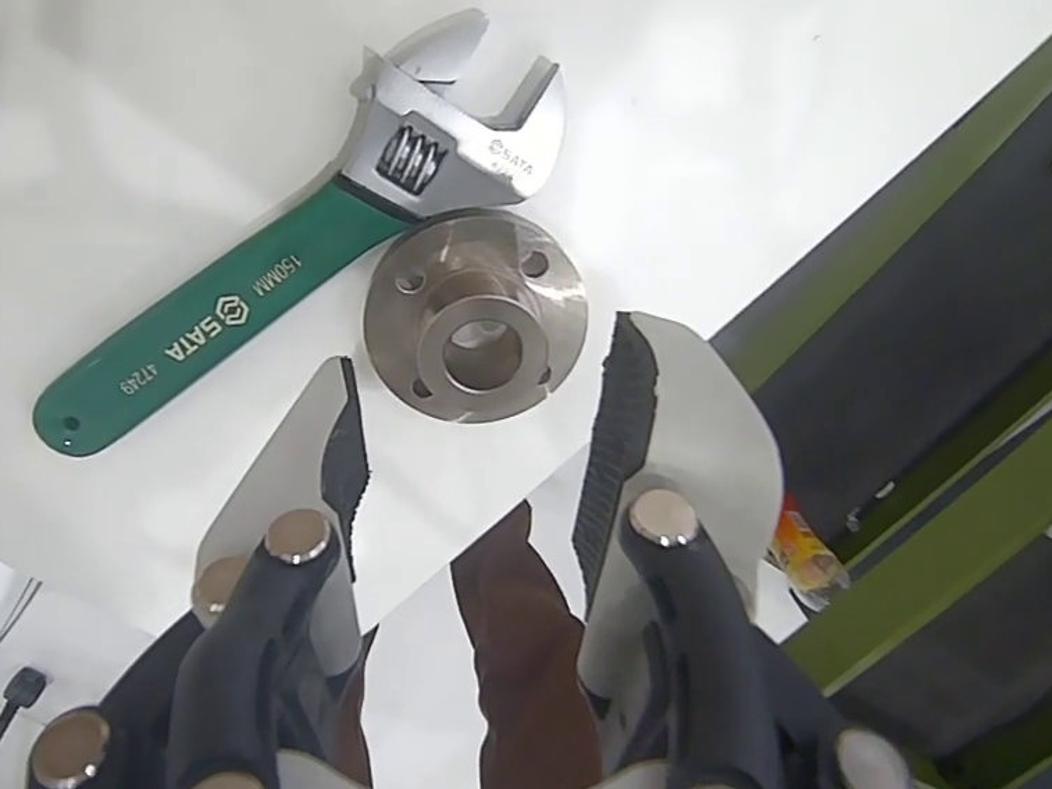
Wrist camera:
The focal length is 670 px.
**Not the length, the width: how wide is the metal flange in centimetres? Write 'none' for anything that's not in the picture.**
Probably around 5.4 cm.

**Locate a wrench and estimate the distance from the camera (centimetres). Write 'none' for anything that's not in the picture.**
207,322, 15.7 cm

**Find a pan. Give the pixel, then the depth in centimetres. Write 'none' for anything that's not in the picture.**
none

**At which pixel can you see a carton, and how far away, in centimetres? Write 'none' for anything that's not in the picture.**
none

